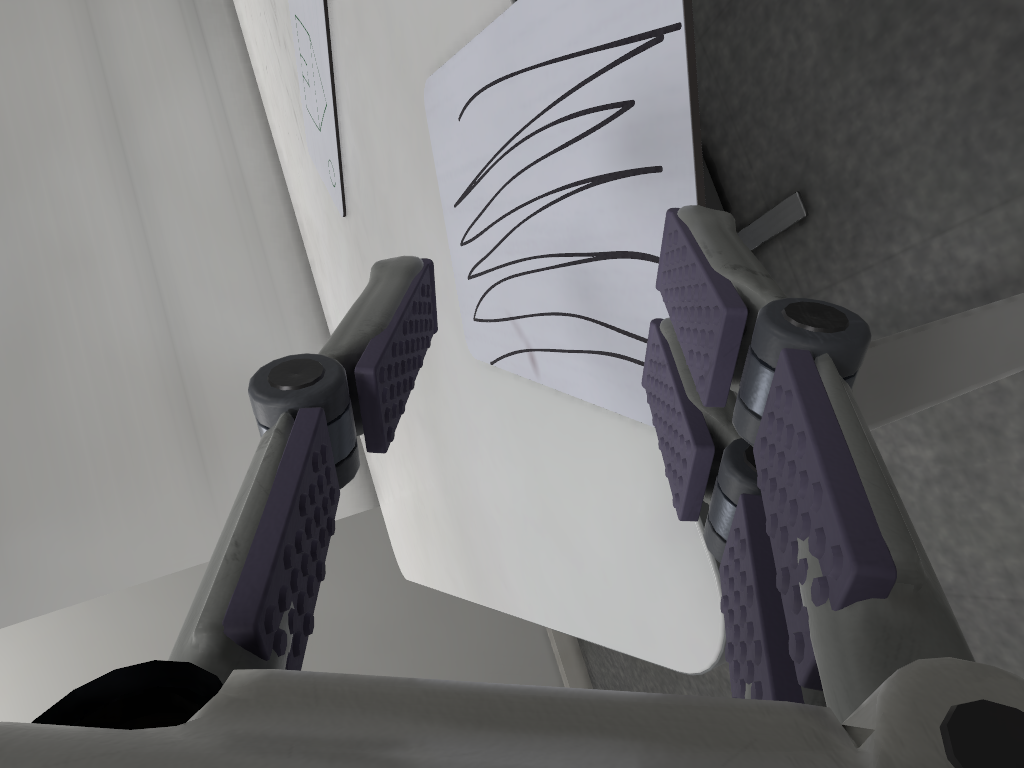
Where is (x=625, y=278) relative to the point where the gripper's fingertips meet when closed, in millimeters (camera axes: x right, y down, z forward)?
(29, -23, 65)

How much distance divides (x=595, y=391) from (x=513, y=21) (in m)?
0.133

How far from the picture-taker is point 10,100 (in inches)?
32.33

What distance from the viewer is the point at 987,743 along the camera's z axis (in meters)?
0.039

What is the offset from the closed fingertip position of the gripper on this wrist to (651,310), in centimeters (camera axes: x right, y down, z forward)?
(3.6, -1.2, 5.7)

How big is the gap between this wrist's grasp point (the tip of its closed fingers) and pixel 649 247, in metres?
0.068

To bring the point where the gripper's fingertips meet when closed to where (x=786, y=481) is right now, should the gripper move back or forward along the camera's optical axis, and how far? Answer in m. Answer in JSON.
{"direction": "back", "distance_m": 0.059}

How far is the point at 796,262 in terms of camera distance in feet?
3.430

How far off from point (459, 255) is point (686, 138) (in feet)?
0.596

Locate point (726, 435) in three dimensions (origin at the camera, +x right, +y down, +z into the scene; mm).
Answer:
(38, 9, 110)

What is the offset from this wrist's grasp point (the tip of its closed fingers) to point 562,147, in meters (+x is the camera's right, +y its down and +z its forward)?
(0.011, -0.069, 0.080)

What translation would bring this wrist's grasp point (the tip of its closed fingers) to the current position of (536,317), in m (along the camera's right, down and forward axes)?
(0.004, -0.017, 0.130)

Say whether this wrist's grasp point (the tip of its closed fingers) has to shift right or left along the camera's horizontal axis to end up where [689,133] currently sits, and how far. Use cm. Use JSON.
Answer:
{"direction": "right", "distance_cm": 3.8}

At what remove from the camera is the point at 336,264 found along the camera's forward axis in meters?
0.690

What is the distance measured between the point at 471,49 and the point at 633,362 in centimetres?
14.9

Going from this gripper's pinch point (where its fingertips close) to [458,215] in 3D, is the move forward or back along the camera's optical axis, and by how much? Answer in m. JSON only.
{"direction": "forward", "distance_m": 0.182}

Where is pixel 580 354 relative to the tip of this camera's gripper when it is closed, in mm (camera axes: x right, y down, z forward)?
(19, -1, 103)

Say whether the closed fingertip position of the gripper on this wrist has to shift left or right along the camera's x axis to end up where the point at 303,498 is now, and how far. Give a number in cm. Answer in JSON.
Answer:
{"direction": "left", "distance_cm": 3.2}

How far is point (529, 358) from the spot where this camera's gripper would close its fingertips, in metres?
0.146

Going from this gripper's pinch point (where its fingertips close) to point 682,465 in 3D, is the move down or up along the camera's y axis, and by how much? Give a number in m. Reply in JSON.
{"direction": "down", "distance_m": 0.025}
